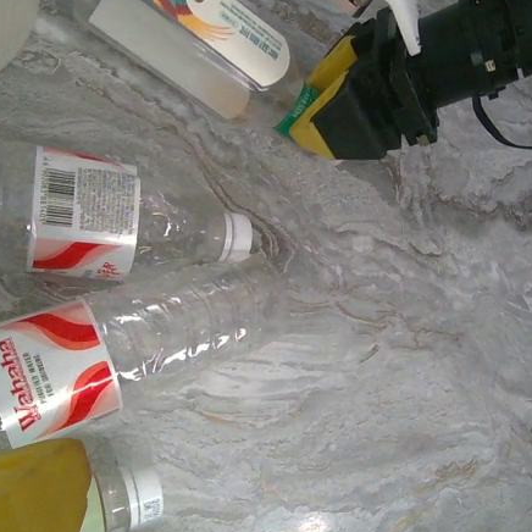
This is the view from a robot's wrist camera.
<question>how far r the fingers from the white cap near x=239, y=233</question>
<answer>8.4 inches</answer>
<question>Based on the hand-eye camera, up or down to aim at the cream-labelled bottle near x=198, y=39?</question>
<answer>up</answer>
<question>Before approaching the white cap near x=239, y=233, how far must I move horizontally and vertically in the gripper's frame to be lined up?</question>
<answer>1.7 inches left, 1.1 inches down</answer>
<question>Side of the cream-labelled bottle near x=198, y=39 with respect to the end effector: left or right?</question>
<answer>left</answer>
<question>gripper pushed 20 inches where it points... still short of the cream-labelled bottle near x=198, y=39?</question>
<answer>no</answer>
